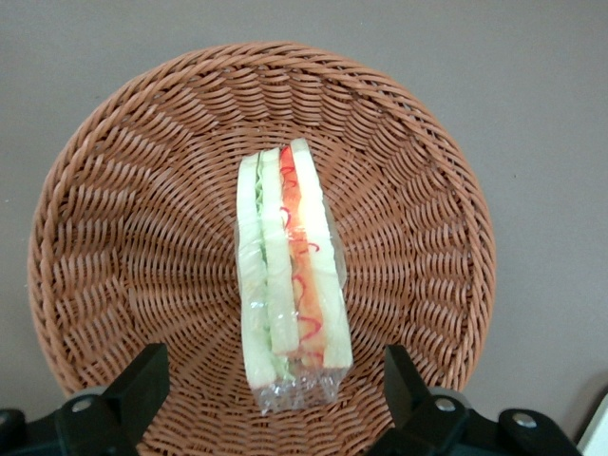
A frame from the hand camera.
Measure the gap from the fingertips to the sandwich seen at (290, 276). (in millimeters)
33 millimeters.
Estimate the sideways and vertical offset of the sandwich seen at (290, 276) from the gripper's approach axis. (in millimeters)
5 millimeters to the right; 32 millimeters up.
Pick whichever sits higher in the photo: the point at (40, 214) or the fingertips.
The point at (40, 214).
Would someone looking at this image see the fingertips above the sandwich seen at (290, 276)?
No.
